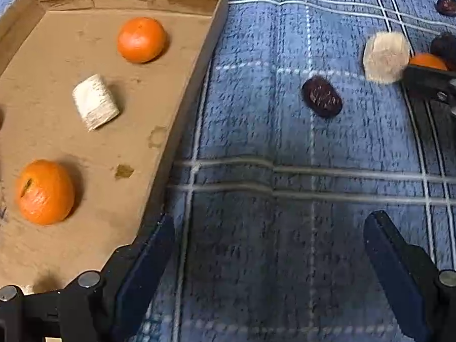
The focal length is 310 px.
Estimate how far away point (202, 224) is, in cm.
15.2
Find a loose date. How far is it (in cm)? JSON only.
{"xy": [321, 96], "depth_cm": 18.5}
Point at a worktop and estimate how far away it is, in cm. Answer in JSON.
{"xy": [296, 171], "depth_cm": 17.1}
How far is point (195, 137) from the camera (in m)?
0.179
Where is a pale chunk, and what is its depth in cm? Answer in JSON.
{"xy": [383, 58], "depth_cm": 19.1}
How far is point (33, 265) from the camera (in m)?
0.128
